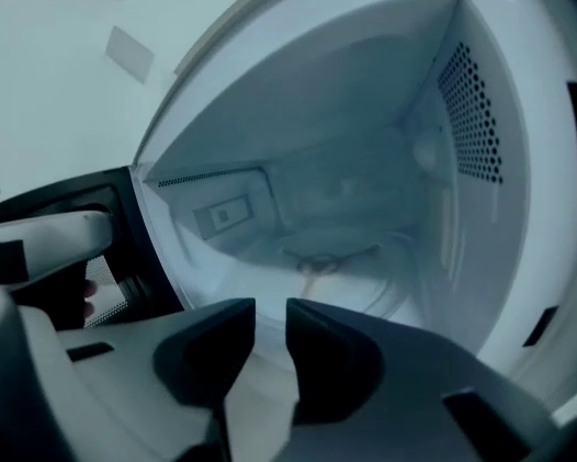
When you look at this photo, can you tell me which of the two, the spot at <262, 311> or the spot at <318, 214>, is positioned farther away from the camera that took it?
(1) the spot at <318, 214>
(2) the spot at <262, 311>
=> (1) the spot at <318, 214>
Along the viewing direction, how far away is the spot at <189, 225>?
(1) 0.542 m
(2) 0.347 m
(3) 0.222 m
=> (3) 0.222 m
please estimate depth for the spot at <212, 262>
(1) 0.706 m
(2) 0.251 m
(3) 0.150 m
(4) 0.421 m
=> (2) 0.251 m
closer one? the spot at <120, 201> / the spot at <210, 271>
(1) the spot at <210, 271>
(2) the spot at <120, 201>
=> (2) the spot at <120, 201>
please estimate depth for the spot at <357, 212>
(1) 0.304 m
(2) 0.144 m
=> (1) 0.304 m
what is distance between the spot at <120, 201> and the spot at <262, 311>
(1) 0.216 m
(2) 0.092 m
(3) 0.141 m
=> (1) 0.216 m
